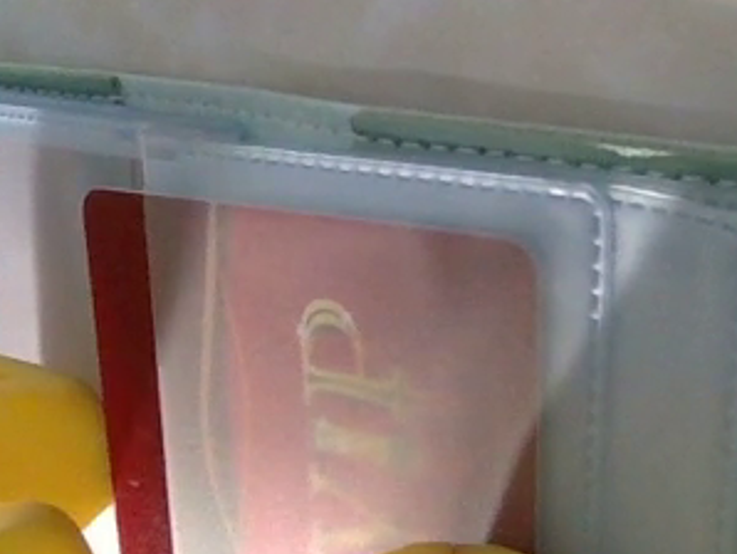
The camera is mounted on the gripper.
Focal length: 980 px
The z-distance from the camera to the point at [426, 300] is 8.9 cm.
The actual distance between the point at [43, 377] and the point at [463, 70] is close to 6.5 cm.
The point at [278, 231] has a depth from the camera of 9.7 cm.
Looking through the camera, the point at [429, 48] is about 9.2 cm away.
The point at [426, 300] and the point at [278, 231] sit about 1.8 cm from each other.
